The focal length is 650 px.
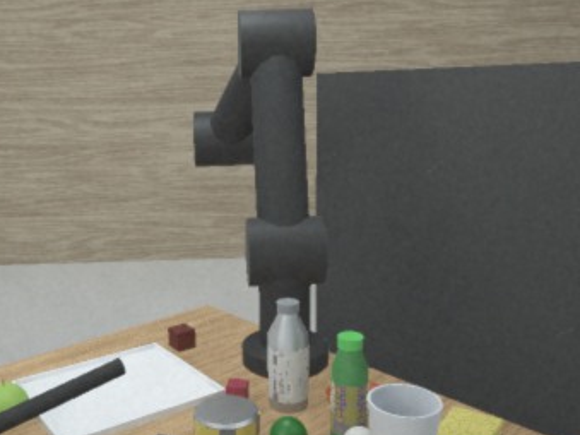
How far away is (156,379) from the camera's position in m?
0.96

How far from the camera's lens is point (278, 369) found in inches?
34.26

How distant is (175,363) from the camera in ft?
3.35

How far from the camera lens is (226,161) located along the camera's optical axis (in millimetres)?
1223

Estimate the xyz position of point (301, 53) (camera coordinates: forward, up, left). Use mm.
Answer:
(1005, 248, -16)

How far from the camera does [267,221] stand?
0.98m

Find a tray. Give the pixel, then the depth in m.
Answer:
(122,399), 0.899 m

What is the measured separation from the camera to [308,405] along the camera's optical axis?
35.62 inches

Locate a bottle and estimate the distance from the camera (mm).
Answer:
(288, 360), 864 mm

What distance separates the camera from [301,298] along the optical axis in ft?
3.24

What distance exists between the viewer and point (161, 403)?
0.89m
